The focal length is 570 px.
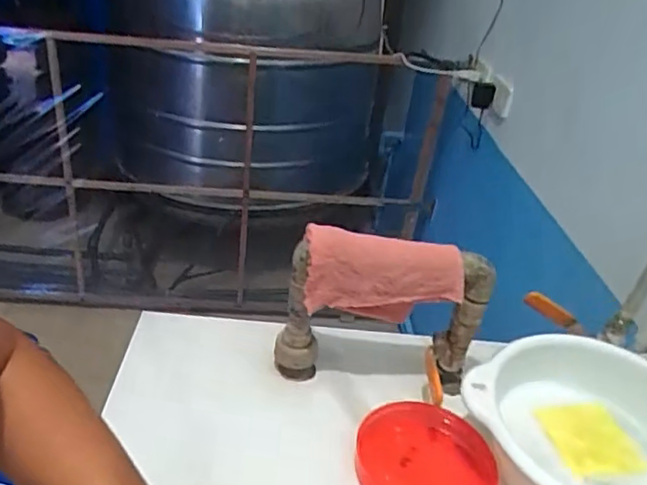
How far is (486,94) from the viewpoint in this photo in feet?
5.001

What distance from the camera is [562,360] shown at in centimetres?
59.0

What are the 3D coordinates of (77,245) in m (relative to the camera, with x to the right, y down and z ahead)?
(-0.895, 0.010, 2.027)

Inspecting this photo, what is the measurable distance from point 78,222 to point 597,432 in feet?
6.010

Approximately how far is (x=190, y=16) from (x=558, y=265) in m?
1.421

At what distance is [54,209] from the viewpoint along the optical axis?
187.6 centimetres

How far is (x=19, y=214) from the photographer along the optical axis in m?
1.999

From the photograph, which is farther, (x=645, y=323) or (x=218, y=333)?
(x=645, y=323)

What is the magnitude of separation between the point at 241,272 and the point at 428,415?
158.0cm

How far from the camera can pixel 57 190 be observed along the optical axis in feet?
5.822

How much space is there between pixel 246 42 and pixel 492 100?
0.735 meters

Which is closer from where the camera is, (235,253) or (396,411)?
(396,411)

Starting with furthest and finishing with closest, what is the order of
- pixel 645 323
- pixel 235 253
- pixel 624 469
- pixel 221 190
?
pixel 235 253 → pixel 221 190 → pixel 645 323 → pixel 624 469

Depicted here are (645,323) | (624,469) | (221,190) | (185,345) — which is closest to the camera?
(624,469)

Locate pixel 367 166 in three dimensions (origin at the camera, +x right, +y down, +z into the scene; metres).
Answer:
(0.168, -0.291, 2.213)

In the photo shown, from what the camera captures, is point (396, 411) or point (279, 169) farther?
point (279, 169)

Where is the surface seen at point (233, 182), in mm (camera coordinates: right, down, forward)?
(-290, -193, 1818)

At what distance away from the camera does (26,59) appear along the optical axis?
2113 millimetres

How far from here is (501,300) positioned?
2.114 metres

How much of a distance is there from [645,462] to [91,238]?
1887 mm

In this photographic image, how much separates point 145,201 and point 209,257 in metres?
0.318

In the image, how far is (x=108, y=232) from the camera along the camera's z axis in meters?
2.020

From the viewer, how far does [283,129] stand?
1.853 m
